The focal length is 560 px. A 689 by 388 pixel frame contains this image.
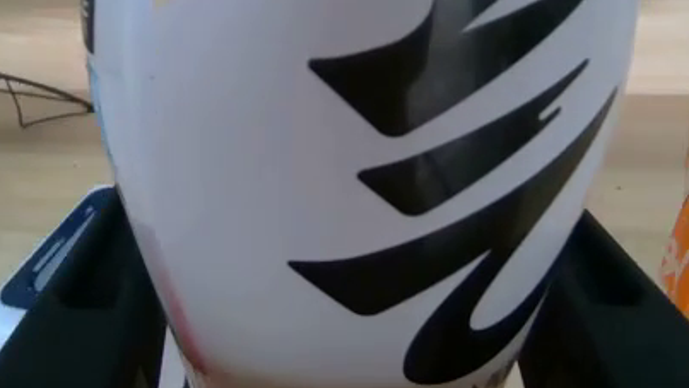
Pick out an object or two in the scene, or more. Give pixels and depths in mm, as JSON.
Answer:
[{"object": "bottle", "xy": [361, 146], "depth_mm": 60}]

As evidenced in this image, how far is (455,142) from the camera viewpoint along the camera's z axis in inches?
2.45

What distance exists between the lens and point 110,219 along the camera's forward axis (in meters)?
0.095

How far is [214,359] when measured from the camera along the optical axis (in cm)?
8.0

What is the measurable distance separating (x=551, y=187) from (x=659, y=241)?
1.092 feet

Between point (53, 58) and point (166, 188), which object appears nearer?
point (166, 188)

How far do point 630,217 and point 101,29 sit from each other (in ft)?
1.256

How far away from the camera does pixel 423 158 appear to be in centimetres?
6.2

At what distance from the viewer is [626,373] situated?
0.075m

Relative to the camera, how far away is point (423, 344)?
0.249ft

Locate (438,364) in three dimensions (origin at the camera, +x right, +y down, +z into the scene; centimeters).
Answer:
(1.2, 2.3, 7.9)

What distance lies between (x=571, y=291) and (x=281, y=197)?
5.0 centimetres

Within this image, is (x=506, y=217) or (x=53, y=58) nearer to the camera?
(x=506, y=217)

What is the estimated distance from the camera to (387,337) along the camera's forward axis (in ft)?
0.242

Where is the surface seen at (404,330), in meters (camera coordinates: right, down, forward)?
(0.007, 0.017, 0.074)

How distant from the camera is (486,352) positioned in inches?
3.24

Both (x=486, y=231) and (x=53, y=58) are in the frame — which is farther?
(x=53, y=58)
